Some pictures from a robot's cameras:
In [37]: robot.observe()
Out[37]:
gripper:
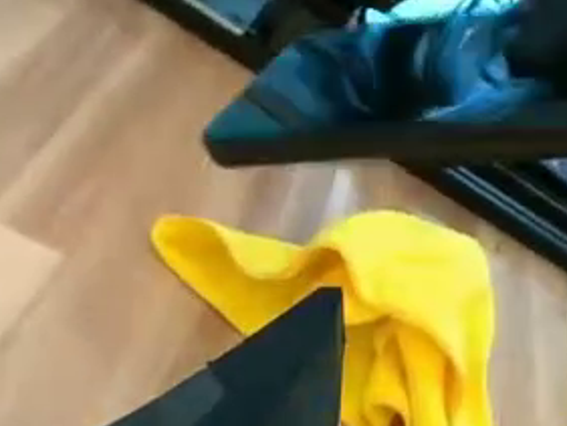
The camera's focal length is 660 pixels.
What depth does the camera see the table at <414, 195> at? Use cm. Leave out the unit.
49.7
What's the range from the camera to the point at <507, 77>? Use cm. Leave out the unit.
16.8
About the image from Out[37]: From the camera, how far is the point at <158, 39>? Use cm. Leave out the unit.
45.1
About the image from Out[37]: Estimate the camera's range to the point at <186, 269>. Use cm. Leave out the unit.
34.5
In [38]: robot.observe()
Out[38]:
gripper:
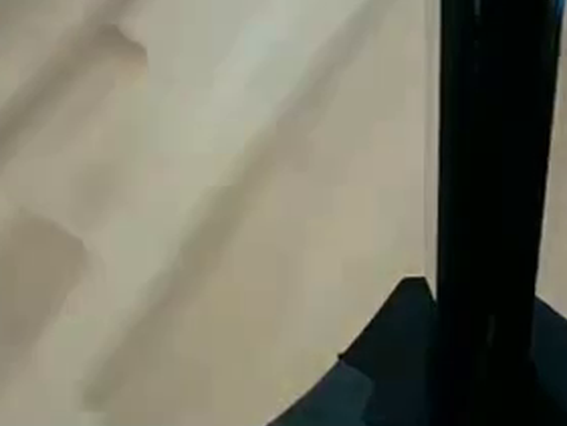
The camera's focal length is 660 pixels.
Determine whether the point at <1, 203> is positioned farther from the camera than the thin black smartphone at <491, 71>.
yes
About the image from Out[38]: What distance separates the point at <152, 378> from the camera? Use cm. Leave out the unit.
29.8
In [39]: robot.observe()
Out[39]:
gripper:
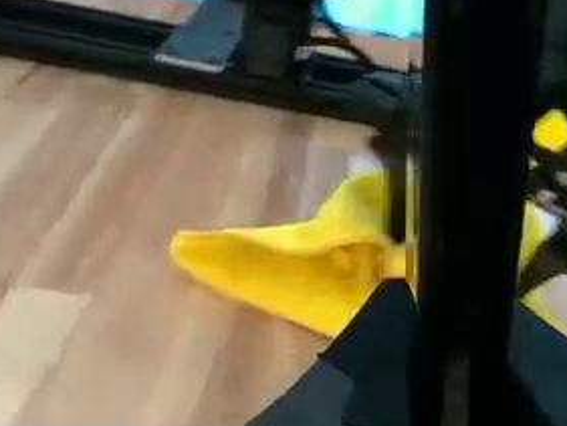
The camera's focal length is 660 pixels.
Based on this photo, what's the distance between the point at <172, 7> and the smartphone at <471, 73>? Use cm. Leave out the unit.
55.3
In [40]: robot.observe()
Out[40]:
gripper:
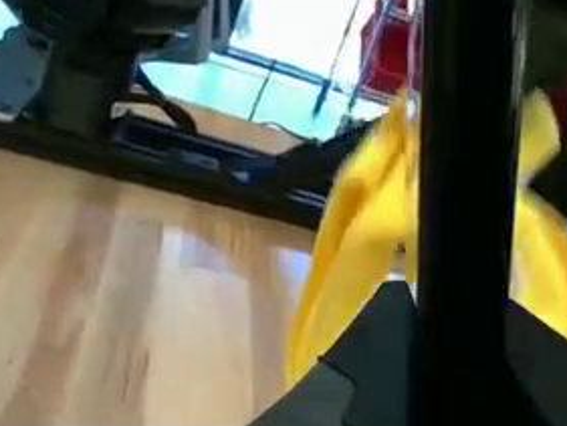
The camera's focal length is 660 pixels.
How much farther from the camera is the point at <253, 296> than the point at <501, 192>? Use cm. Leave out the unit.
33.3
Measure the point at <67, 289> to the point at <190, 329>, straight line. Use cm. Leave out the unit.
6.5
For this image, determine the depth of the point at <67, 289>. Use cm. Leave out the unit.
35.5
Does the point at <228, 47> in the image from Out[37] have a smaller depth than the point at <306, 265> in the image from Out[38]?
no
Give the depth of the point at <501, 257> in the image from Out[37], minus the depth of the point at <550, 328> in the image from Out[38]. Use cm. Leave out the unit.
45.2
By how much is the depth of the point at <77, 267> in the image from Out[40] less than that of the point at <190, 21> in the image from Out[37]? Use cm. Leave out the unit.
9.0
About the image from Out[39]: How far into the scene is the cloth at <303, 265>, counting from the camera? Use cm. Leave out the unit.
33.9
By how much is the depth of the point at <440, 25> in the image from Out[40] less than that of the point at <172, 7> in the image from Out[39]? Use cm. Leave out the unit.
51.7
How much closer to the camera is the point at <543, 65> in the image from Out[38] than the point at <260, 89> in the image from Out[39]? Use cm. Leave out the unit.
43.0
